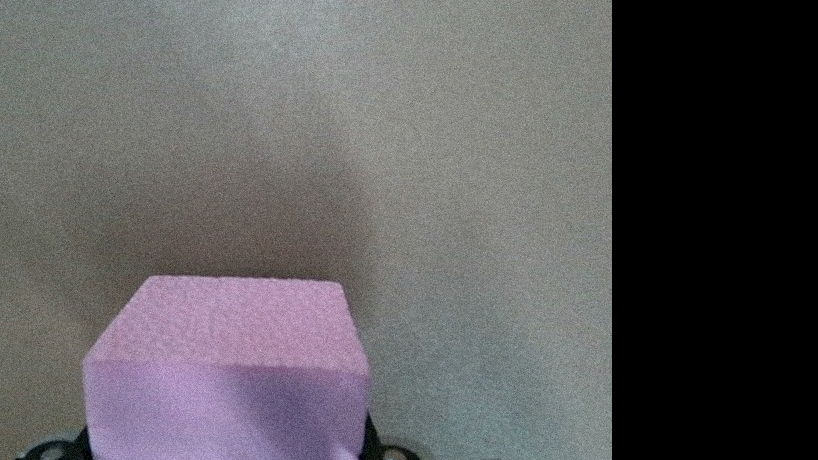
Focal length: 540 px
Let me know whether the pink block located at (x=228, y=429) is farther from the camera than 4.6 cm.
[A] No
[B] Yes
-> B
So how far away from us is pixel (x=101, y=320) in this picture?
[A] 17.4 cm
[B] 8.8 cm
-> A
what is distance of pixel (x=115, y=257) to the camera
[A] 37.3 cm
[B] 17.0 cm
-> B
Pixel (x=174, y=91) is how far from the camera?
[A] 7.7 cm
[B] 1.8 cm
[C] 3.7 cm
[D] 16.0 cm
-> D
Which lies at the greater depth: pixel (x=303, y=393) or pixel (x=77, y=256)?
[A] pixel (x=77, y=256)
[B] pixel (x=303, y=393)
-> A
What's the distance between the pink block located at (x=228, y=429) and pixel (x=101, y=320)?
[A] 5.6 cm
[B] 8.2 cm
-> B
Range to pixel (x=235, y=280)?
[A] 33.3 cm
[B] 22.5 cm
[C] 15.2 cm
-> C
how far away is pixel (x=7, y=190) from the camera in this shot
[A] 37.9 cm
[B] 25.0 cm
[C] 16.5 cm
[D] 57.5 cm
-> C
